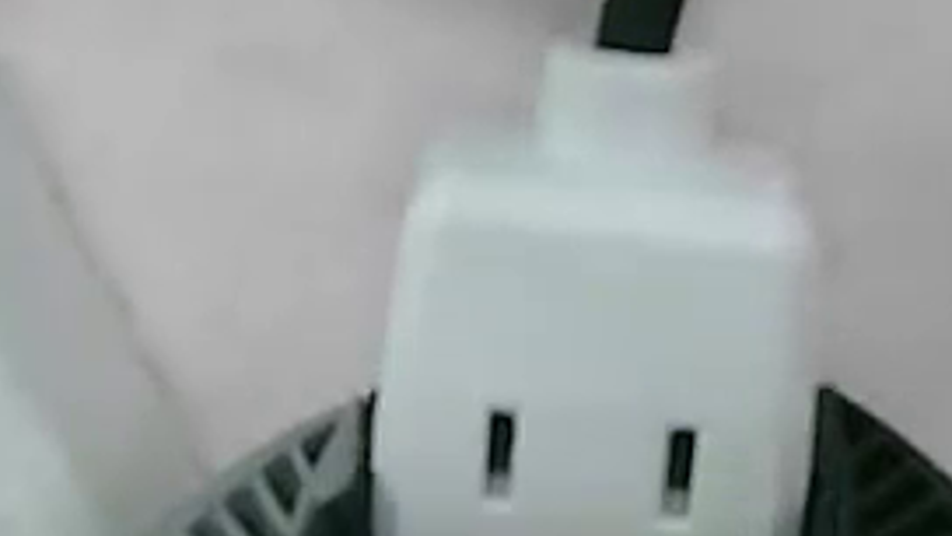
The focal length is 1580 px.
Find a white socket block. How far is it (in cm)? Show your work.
Location: (593, 306)
Edges: (380, 414), (808, 461)
Size in pixels = √((808 − 380)² + (461 − 414)²) = 431 px
Real size ≈ 2.8 cm
Depth = focal length × real size / size in pixels = 1580 × 2.8 / 431 = 10.3 cm
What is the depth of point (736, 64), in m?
0.118
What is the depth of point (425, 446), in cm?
10.4
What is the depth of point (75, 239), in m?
0.121
